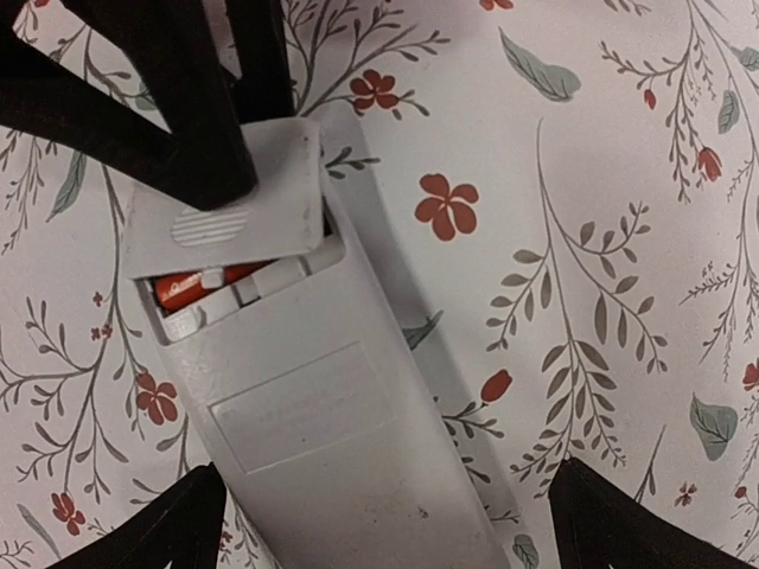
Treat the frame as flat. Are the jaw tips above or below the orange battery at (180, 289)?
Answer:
below
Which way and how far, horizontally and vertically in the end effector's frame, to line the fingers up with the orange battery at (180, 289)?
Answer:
4.6 cm to the left and 5.1 cm up
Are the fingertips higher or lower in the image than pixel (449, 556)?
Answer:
higher
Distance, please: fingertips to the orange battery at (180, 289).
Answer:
6.9 cm
